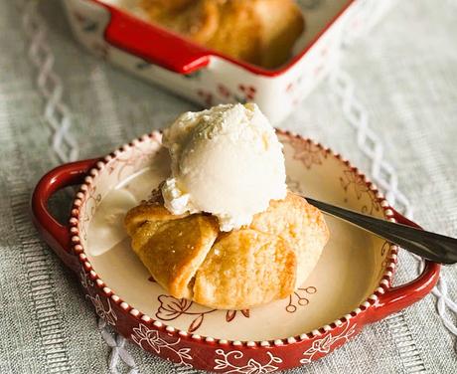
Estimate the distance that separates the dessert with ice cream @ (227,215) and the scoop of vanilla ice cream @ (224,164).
It's about 2.5 cm.

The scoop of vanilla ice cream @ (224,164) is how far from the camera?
About 52.0 cm.

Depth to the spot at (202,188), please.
I'd say 52.2 cm.

